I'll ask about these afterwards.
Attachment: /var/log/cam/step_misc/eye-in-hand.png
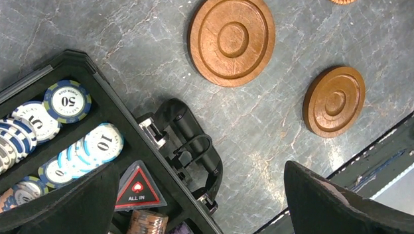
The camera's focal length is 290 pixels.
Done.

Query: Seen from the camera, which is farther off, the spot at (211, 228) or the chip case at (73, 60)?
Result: I think the spot at (211, 228).
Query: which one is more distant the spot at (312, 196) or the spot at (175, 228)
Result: That's the spot at (175, 228).
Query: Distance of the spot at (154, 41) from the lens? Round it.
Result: Somewhere near 12 inches.
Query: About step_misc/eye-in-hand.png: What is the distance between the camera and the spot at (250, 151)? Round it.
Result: About 16 inches from the camera.
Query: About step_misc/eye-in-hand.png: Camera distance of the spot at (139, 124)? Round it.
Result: The spot at (139, 124) sits about 11 inches away.
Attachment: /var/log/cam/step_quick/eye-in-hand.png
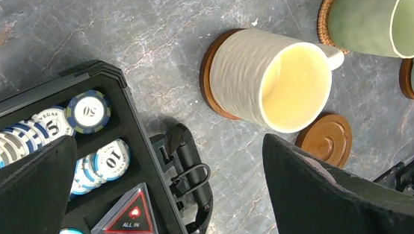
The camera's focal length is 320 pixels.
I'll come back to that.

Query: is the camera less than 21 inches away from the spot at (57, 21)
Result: yep
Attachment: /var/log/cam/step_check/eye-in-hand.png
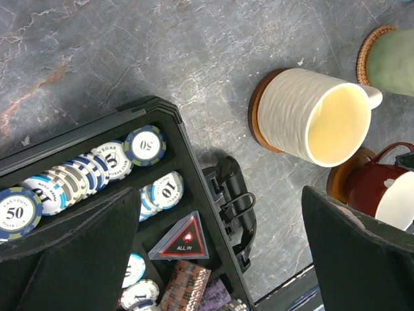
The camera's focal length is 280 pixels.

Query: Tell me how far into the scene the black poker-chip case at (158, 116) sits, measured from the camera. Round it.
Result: Its depth is about 10 inches.
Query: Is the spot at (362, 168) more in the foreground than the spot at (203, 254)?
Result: nope
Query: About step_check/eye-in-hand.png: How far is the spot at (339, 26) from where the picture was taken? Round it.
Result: About 14 inches.
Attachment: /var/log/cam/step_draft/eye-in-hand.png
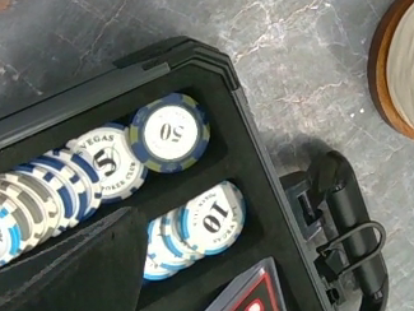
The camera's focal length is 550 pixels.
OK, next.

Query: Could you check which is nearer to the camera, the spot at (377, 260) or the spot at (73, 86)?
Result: That's the spot at (73, 86).
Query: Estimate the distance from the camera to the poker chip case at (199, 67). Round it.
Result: 10 inches or so.
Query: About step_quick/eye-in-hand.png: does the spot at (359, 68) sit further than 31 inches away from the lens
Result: nope
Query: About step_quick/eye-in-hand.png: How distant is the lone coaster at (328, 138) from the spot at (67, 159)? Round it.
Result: Somewhere around 17 inches.
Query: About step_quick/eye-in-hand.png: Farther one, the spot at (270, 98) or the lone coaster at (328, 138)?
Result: Farther: the lone coaster at (328, 138)
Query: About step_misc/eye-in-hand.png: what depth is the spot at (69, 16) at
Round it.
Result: About 11 inches from the camera.
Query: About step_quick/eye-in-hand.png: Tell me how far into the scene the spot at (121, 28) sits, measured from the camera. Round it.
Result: Close to 12 inches.
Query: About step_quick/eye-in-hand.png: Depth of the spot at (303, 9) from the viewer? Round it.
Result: It's roughly 17 inches from the lens.
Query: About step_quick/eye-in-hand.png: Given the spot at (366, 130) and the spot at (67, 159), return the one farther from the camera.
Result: I think the spot at (366, 130).
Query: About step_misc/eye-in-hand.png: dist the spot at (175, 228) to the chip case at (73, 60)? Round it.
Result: The distance is about 9 inches.
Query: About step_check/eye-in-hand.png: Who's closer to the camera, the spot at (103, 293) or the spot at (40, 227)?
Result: The spot at (103, 293), it seems.
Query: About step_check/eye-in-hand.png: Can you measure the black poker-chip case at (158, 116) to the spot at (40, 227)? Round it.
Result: Somewhere around 5 inches.
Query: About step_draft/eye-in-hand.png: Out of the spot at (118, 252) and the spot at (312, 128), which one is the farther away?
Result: I think the spot at (312, 128).
